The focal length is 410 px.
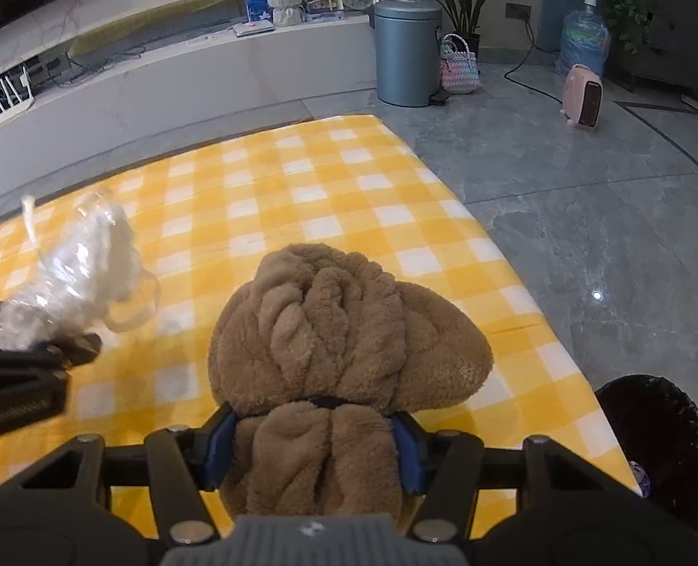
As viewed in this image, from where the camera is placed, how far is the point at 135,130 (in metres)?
1.362

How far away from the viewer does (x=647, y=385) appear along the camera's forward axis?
38.2cm

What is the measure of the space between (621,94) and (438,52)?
1225 mm

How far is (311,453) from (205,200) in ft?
1.011

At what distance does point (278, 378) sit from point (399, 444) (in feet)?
0.123

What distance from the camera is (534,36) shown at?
1777 millimetres

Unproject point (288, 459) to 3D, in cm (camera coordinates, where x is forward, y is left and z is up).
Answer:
(9.7, 1.5, -4.4)

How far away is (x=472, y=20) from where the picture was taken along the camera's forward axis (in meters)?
1.467

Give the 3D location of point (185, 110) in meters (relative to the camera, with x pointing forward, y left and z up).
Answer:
(1.383, 0.600, 0.665)

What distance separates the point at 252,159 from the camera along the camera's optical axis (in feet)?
1.307

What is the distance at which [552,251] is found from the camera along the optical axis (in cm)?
88.7

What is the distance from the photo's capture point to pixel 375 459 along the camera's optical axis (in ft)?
0.317

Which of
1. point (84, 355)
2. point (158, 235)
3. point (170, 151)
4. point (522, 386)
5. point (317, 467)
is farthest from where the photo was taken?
point (170, 151)

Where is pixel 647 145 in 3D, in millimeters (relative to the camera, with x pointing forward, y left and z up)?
(1300, -1229, 582)

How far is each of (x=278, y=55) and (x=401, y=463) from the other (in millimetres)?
1559

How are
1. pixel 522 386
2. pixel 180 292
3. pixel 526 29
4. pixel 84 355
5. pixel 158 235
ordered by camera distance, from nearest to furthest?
pixel 84 355
pixel 522 386
pixel 180 292
pixel 158 235
pixel 526 29

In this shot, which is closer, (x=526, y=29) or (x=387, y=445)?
(x=387, y=445)

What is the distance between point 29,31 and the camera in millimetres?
1059

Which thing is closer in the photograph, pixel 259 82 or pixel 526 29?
pixel 259 82

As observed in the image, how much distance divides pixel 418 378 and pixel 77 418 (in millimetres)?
223

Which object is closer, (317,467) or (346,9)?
(317,467)

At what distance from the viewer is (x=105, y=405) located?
21.9cm

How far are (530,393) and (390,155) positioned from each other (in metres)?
0.265
